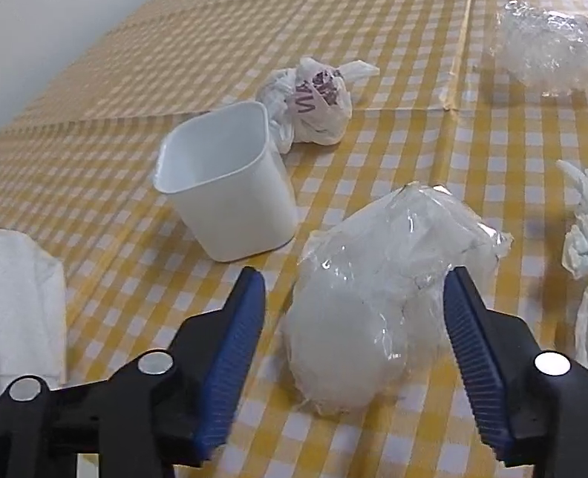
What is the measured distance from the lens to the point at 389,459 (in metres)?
0.160

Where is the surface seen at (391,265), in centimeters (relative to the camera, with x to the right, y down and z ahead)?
(3.4, 1.0, 16.0)

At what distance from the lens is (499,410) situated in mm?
72

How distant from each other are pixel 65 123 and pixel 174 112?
172 millimetres

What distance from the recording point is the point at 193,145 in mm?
244

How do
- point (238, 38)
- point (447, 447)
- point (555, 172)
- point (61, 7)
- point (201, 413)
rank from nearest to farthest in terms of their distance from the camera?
point (201, 413) → point (447, 447) → point (555, 172) → point (238, 38) → point (61, 7)

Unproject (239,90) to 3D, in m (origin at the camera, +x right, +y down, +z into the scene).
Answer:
(-0.048, -0.124, 0.371)

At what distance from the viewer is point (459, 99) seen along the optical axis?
0.908ft

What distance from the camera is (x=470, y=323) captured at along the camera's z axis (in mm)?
95

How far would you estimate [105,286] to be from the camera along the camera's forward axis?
0.890 ft

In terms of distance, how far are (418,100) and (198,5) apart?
45.2 centimetres

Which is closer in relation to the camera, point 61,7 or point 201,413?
point 201,413

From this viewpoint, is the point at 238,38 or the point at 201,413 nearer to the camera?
the point at 201,413

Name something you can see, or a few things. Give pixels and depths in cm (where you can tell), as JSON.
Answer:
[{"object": "knotted printed bag", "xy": [312, 99], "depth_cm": 25.6}, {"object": "white plastic cup", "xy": [229, 187], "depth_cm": 20.7}, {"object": "clear wrapper", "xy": [571, 46]}, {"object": "crumpled clear plastic bag", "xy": [386, 283]}]

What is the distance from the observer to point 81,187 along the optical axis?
1.185 ft

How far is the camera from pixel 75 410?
0.076 m

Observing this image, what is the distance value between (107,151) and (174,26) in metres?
0.277

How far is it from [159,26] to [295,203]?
0.485 meters
